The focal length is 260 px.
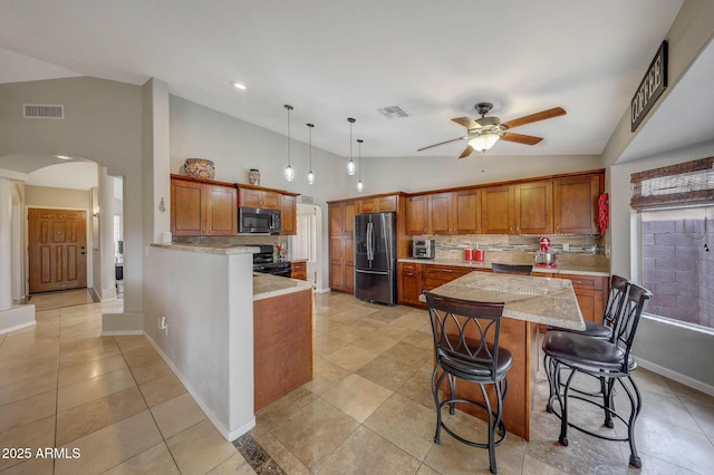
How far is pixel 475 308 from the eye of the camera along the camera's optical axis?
1385mm

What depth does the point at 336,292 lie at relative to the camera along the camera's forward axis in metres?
6.00

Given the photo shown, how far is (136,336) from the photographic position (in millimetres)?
3443

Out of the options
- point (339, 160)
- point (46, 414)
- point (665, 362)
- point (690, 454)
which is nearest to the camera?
point (690, 454)

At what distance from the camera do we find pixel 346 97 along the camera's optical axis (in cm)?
316

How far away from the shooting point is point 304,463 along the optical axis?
60.9 inches

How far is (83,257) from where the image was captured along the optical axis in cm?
672

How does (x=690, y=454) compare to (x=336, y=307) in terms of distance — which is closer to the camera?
(x=690, y=454)

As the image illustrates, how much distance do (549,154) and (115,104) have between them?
6.36 m

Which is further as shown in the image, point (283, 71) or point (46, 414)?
point (283, 71)

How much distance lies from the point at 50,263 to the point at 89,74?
5.55 metres

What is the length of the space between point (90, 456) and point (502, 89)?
4.25 meters

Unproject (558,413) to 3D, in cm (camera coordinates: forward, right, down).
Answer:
(198, 154, 134)

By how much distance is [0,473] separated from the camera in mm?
1482

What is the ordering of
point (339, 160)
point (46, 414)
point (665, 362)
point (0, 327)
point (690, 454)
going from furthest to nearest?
point (339, 160) → point (0, 327) → point (665, 362) → point (46, 414) → point (690, 454)

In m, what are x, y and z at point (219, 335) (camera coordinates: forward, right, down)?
(1.79, -0.95, 0.68)

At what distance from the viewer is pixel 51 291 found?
243 inches

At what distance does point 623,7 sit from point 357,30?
1.69 metres

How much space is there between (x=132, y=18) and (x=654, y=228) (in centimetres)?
556

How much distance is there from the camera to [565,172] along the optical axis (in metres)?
3.99

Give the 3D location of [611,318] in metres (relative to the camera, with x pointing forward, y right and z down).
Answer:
(2.24, 2.21, 0.70)

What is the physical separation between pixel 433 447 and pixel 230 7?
351cm

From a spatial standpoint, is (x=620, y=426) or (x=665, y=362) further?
(x=665, y=362)
